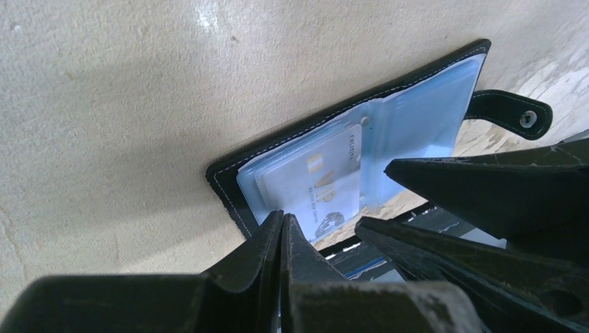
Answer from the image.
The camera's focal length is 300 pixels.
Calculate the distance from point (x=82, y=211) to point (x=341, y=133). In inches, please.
Around 4.5 in.
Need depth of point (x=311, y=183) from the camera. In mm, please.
Roughly 155 mm.
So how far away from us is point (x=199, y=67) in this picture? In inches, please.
3.9 in, roughly.
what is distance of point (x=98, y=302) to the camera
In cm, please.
It's 3.1 cm away.
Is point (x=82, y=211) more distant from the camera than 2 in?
Yep
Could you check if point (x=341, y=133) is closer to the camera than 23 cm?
Yep
